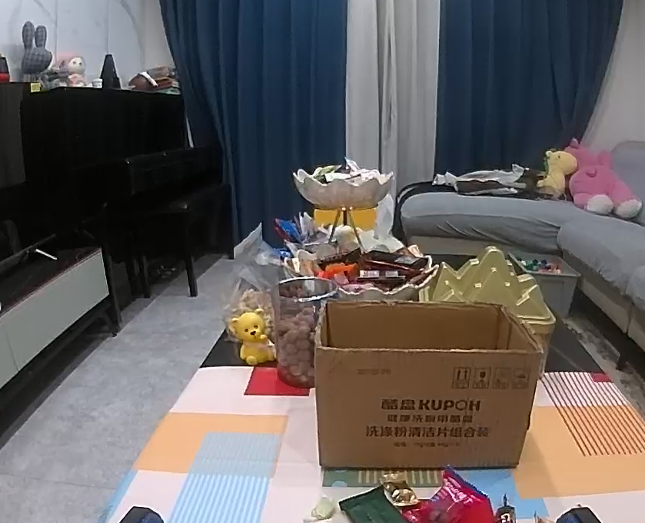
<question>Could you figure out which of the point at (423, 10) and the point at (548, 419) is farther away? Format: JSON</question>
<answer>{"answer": "point at (423, 10)"}</answer>
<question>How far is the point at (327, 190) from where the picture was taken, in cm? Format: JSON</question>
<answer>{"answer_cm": 87}</answer>
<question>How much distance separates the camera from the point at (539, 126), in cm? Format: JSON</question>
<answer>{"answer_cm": 278}</answer>
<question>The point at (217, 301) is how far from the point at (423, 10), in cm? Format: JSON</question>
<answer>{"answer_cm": 216}</answer>
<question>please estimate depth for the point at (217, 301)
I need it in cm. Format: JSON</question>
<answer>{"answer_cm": 227}</answer>
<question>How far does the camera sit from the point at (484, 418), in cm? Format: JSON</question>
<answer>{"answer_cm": 45}</answer>
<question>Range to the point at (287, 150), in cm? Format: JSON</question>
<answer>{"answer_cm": 291}</answer>
